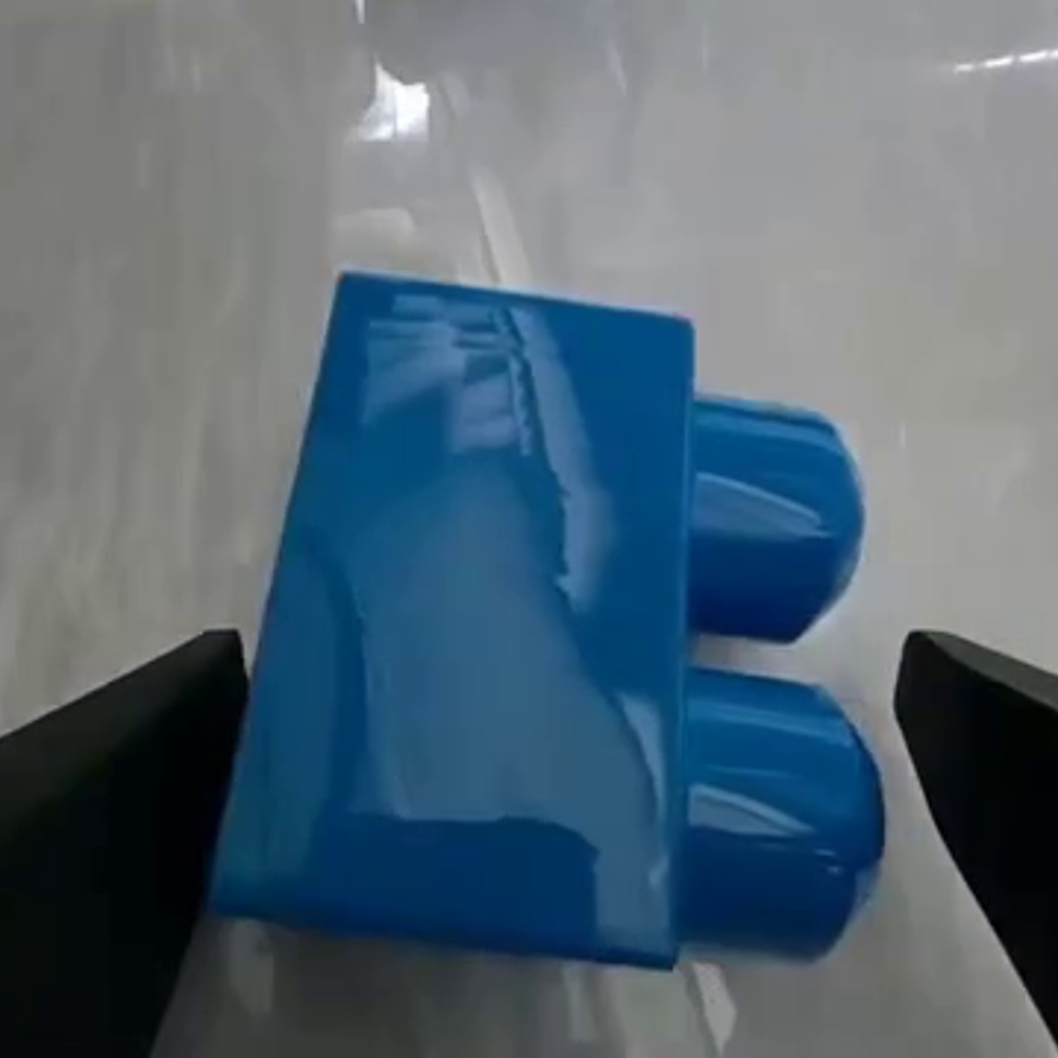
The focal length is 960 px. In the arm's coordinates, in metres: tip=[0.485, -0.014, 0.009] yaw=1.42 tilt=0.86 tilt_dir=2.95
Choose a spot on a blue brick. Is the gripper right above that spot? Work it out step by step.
Blue brick: pixel (501, 733)
Where the gripper would land: (572, 692)
Offset right in the picture ≈ -0.010 m
Offset up in the picture ≈ -0.012 m
Picture right, in the arm's axes = (cos(yaw), sin(yaw)) = (cos(1.42), sin(1.42)) = (0.150, 0.989)
Picture up, in the arm's axes = (-sin(yaw), cos(yaw)) = (-0.989, 0.150)
Move = offset right × picture right + offset up × picture up = -0.010 × (0.150, 0.989) + (-0.012) × (-0.989, 0.150) = (0.010, -0.012) m
New position = tip + move = (0.485, -0.014) + (0.010, -0.012) = (0.495, -0.026) m
Length of the move = √(0.010² + (-0.012)²) = 0.016 m
Lined up (within 0.02 m)? 0.016 < 0.02, so yes
